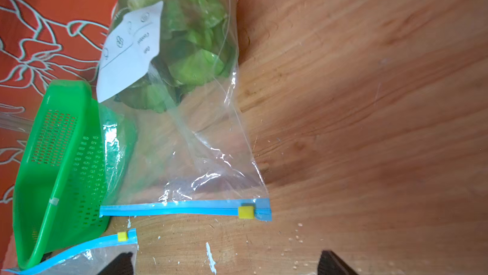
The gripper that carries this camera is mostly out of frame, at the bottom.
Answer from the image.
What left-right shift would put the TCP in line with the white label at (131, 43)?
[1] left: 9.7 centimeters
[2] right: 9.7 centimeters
[1] left: 9.7 centimeters
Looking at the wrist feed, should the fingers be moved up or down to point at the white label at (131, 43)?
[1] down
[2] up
[2] up
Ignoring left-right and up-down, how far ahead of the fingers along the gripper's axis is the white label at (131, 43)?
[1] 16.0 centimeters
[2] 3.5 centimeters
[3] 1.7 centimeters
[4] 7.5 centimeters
[1] 16.0 centimeters
